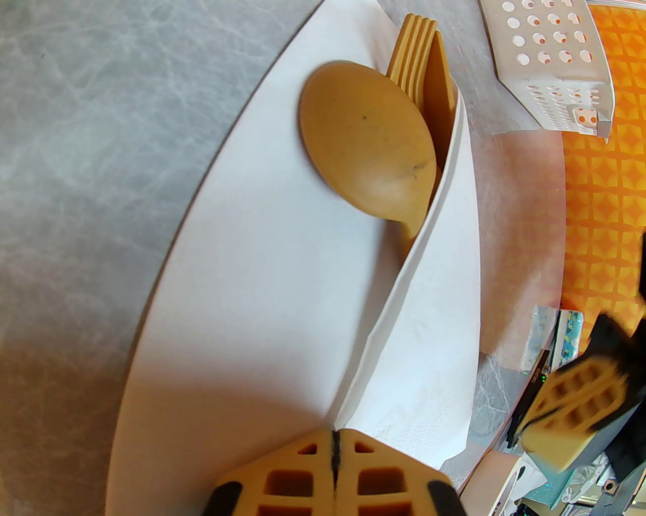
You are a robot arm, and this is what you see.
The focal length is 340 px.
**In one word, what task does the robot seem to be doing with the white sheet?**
Wrapping

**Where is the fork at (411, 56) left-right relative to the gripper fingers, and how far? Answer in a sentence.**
The TCP must translate sideways to align with the fork at (411, 56), by 3.3 centimetres to the right.

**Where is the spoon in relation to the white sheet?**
The spoon is on the white sheet, with its handle tucked under the fold.

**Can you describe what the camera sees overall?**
A folded white napkin or sheet lies on a grey marbled surface, with a yellowish-tan spoon and fork tucked into its fold. The gripper's yellow and black fingers show at the bottom edge. A white perforated basket, an orange patterned surface and some clutter are on the right.

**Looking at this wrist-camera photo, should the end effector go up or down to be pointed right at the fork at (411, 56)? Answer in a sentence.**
In the wrist camera image, pointing straight at the fork at (411, 56) requires the gripper to move up.

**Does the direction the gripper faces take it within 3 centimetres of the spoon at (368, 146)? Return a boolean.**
false

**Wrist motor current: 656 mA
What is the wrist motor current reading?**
The wrist motor current reads 656 mA.

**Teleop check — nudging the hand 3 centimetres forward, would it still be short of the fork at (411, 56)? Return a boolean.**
true

